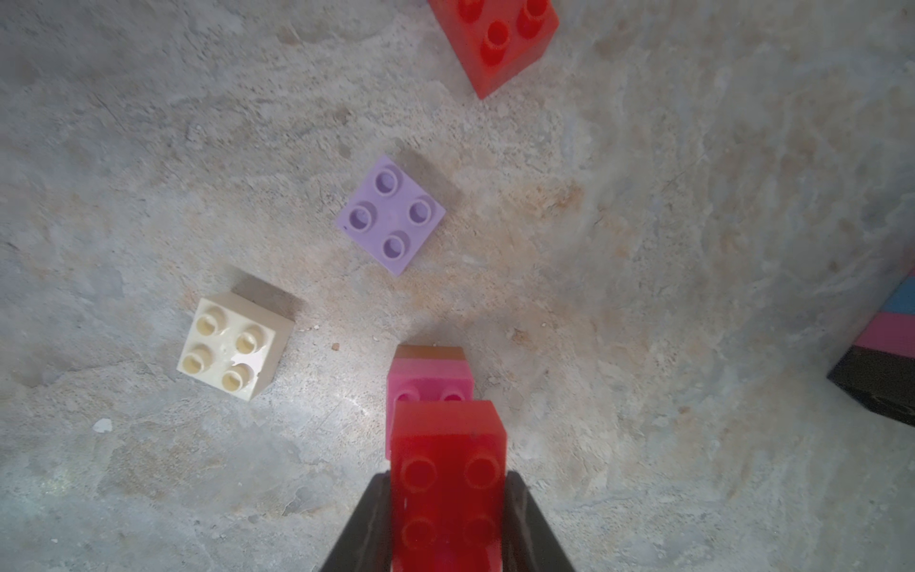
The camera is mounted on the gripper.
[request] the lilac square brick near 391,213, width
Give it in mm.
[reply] approx. 32 millimetres
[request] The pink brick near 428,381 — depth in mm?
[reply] approx. 122 millimetres
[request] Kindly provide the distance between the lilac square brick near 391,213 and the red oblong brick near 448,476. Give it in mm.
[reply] approx. 88 millimetres
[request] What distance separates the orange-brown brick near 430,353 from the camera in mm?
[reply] approx. 144 millimetres
